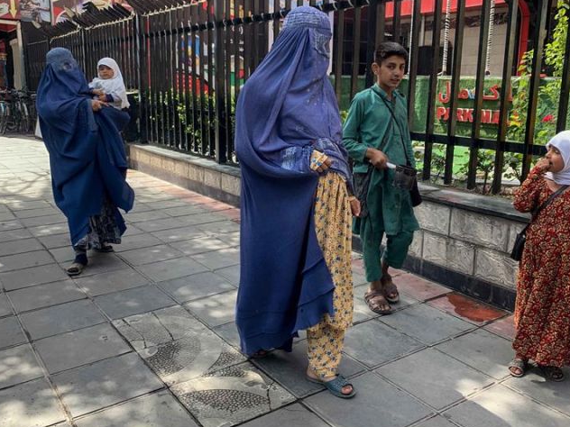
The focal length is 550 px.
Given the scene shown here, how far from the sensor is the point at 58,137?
14.3 ft

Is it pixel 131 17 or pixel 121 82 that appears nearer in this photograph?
pixel 121 82

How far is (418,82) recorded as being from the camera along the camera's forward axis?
7.13 metres

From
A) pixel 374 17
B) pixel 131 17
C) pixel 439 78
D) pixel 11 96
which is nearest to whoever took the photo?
pixel 374 17

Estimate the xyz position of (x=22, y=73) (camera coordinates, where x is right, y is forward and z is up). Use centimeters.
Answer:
(-733, 1535, 391)

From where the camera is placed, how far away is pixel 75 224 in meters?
4.35

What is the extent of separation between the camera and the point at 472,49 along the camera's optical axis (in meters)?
10.7

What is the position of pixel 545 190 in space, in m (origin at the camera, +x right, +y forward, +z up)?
(1.29, 2.70, 0.11)

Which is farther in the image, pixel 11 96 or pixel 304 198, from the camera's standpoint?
pixel 11 96

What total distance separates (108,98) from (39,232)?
167 centimetres

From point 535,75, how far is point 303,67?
1821 mm

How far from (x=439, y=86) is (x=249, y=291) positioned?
5983 mm

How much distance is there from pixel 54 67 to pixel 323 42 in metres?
2.59

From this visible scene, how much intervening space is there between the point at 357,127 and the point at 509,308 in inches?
61.6

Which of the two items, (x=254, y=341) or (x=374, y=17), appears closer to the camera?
(x=254, y=341)

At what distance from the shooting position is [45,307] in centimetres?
365

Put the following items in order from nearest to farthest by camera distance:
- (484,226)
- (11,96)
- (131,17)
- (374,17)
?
(484,226) < (374,17) < (131,17) < (11,96)

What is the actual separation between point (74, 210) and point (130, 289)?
0.87m

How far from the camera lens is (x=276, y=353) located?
3045mm

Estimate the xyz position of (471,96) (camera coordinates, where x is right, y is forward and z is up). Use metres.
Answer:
(2.65, 7.73, 1.66)

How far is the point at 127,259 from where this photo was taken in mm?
4645

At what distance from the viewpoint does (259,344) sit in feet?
9.24

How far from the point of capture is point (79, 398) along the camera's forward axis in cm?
260
